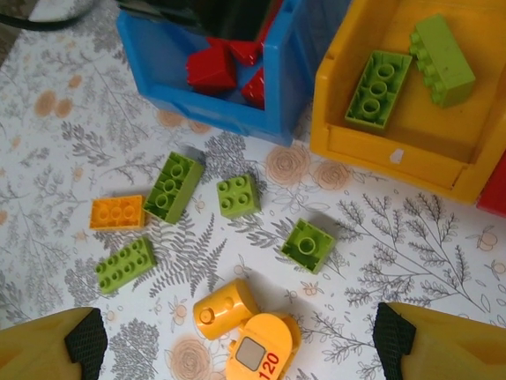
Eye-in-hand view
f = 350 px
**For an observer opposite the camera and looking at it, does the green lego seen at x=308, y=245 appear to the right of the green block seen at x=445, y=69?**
Yes

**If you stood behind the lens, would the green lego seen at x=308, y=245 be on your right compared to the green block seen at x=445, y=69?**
No

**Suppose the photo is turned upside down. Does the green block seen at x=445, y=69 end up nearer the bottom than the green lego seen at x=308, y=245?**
Yes

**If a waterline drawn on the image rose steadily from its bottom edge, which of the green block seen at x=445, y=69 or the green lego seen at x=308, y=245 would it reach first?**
The green lego

